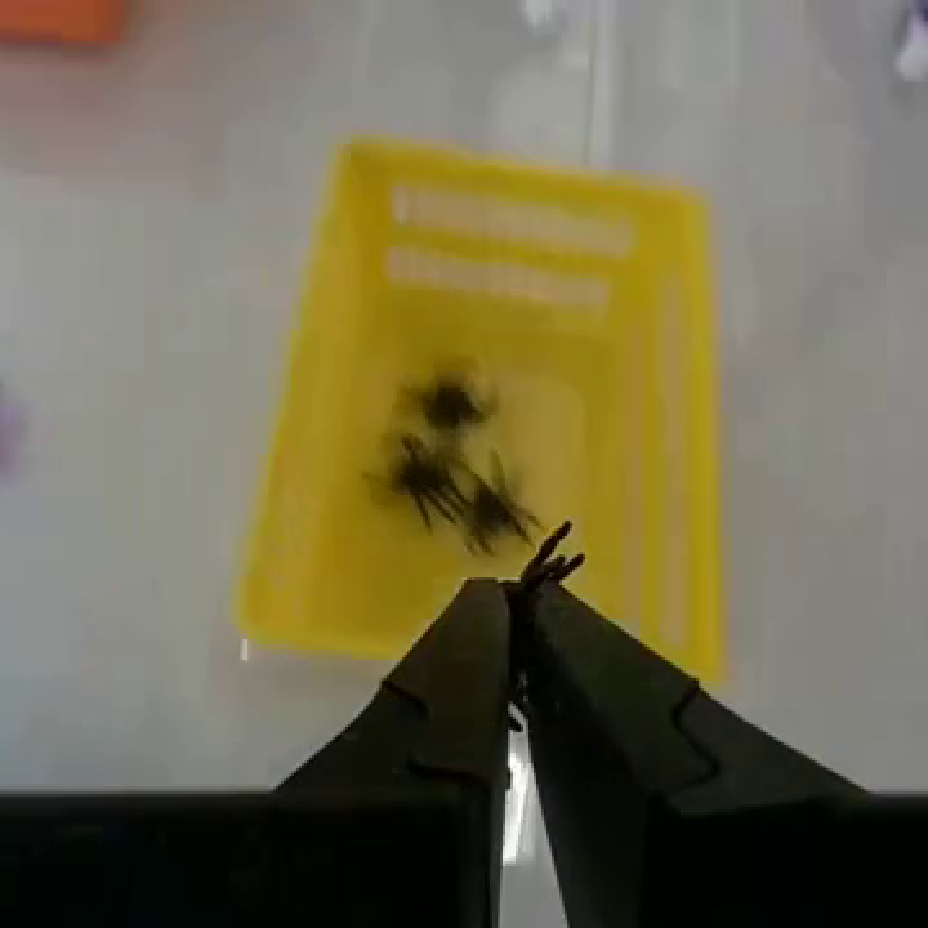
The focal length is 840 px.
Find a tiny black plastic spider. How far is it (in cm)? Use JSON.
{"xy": [424, 467], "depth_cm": 26.2}
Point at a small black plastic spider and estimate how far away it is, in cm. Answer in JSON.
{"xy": [493, 516], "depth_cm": 25.7}
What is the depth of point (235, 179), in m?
0.308
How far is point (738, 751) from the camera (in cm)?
6.4
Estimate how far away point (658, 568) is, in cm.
22.6
